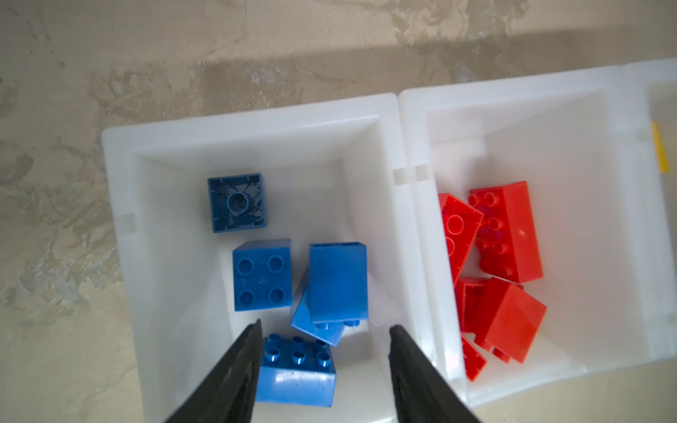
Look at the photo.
Please state how far the tipped blue brick at column 337, row 282 has to travel left/right, up/down and forward/back, in directions relative to the camera, to get to the blue legos at column 263, row 274. Roughly is fine.
Left: 41 mm / up: 3 mm / forward: 3 mm
Answer right or left: which side of the blue oblong brick at column 296, row 369 is the gripper on in the image?
Right
Looking at the picture, is the tipped blue brick at column 337, row 282 down or up from the blue oblong brick at column 296, row 369? Just say which.
Up
Horizontally in the image, which side of the blue square brick at column 237, row 203 is the gripper on?
Right
With respect to the image's vertical axis, is the blue square brick at column 237, row 203 displaced down or up from the blue oblong brick at column 296, row 369?
Up
